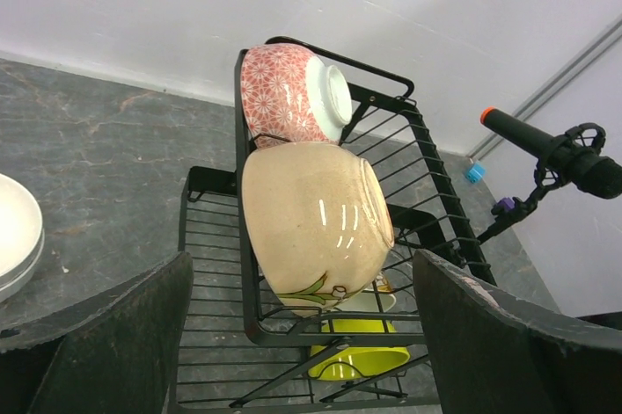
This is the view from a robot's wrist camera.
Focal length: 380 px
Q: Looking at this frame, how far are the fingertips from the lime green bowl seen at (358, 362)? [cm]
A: 35.3 cm
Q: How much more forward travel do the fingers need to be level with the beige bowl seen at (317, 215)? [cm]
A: 4.7 cm
